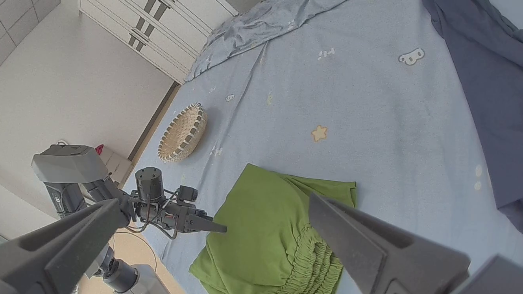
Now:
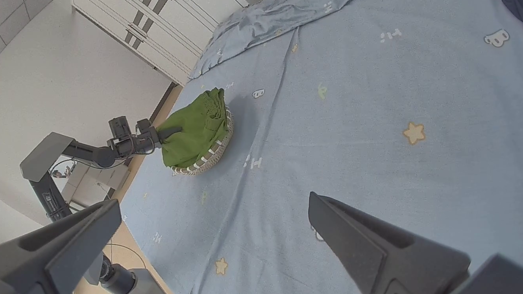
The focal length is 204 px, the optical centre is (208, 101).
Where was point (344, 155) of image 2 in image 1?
[271, 147]
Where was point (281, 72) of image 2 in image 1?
[247, 81]
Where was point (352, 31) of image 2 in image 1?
[302, 48]
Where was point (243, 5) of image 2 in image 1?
[233, 14]
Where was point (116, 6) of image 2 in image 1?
[120, 12]
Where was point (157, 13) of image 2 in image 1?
[157, 19]
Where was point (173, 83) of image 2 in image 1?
[175, 83]
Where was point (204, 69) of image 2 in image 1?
[196, 73]
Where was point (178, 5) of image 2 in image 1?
[176, 13]
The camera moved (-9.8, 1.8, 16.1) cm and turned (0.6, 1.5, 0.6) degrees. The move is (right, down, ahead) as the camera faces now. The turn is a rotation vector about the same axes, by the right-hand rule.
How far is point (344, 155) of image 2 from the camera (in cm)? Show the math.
Same point in image 1: (271, 147)
Lens distortion: too large to triangulate
Depth ≈ 30.5 cm
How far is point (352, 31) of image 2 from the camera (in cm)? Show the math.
Same point in image 1: (302, 48)
Lens distortion: too large to triangulate
Depth ≈ 44.4 cm
